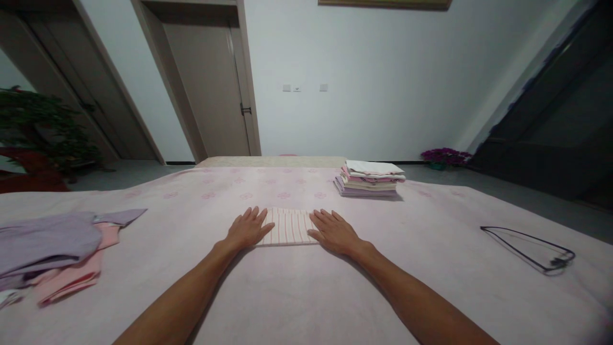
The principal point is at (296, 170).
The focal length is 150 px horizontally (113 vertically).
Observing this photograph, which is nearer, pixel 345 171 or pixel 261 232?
pixel 261 232

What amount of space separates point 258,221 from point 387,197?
502 mm

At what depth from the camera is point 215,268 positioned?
28.2 centimetres

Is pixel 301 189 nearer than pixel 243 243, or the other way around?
pixel 243 243

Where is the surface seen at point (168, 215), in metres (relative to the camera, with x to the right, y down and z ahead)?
(-0.417, 0.195, 0.488)

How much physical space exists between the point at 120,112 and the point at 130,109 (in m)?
0.142

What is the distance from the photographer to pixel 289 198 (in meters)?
0.586

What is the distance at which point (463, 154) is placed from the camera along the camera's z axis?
1.938 m

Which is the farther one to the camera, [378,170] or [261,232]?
[378,170]

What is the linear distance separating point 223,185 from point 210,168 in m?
0.265

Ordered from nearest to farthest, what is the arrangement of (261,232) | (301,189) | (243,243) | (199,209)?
(243,243)
(261,232)
(199,209)
(301,189)

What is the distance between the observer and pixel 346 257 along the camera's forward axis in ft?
1.079

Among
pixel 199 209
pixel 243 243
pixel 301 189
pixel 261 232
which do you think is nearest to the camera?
pixel 243 243

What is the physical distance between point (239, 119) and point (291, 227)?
1992 mm

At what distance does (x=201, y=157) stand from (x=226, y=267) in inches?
86.89

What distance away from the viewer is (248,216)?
46.3 centimetres

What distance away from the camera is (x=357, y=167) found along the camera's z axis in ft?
1.839

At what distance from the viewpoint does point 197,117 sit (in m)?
1.932

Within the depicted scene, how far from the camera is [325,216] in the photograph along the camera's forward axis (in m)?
0.448

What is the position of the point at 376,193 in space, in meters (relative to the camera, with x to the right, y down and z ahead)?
(0.314, 0.122, 0.585)

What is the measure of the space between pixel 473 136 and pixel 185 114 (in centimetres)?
369.9

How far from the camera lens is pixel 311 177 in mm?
776

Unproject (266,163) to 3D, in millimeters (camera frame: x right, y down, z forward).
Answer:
(-190, -54, 947)
